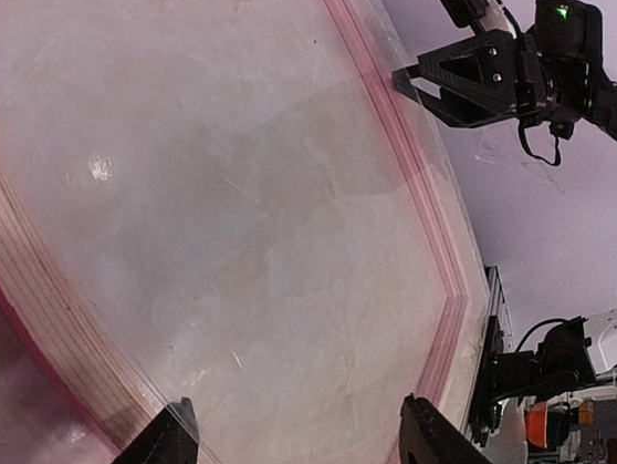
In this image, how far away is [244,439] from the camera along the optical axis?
15.0 centimetres

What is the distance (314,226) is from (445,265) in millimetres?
207

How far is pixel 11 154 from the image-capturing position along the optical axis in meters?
0.097

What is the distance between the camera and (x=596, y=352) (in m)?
0.362

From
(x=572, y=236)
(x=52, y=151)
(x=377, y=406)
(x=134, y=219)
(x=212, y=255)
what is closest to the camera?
(x=52, y=151)

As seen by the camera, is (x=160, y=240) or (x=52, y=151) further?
(x=160, y=240)

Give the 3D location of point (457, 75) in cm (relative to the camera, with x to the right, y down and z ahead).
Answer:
(11.5, -11.9, 27.0)

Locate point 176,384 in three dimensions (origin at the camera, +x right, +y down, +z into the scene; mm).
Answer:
(-48, 57, 131)

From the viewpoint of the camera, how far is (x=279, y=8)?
9.39 inches

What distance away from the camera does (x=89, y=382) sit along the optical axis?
3.55 inches

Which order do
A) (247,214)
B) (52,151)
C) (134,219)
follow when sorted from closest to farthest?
(52,151) < (134,219) < (247,214)

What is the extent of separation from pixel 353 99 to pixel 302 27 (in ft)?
0.232

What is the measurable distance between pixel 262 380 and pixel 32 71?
156 mm

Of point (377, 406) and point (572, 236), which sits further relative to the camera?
point (572, 236)

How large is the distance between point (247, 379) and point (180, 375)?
1.35 inches

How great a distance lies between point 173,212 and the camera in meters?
0.146

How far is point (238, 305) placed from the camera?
0.539ft

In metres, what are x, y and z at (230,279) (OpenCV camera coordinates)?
(-0.033, 0.020, 0.163)

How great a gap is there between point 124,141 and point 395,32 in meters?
0.421

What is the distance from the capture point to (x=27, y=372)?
9.0cm

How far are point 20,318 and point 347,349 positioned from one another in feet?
0.590

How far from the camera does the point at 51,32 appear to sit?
110 mm

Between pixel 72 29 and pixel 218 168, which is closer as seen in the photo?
pixel 72 29
